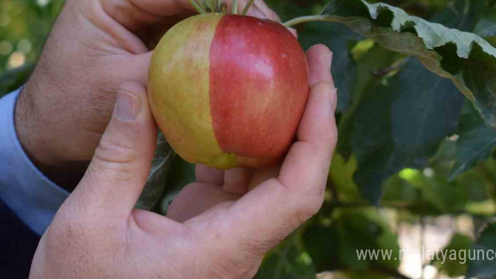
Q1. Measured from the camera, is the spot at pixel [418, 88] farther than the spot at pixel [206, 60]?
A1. yes

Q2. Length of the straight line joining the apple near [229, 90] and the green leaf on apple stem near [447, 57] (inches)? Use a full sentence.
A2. The segment joining the apple near [229, 90] and the green leaf on apple stem near [447, 57] has a length of 4.1in.

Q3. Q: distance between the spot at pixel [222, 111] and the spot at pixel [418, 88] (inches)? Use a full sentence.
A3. The real-world distance between the spot at pixel [222, 111] and the spot at pixel [418, 88] is approximately 6.5in.

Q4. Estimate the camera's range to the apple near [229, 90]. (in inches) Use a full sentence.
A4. The apple near [229, 90] sits 18.8in from the camera.

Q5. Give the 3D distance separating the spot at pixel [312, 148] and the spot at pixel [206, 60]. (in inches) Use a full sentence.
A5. As the crow flies, the spot at pixel [312, 148] to the spot at pixel [206, 60] is 2.6in.

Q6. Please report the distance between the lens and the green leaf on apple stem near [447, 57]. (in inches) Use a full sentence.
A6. The estimated depth of the green leaf on apple stem near [447, 57] from the camera is 19.1in.

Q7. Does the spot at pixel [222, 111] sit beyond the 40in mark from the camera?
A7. no

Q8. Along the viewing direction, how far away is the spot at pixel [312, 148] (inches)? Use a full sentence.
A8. The spot at pixel [312, 148] lies at roughly 19.2in from the camera.

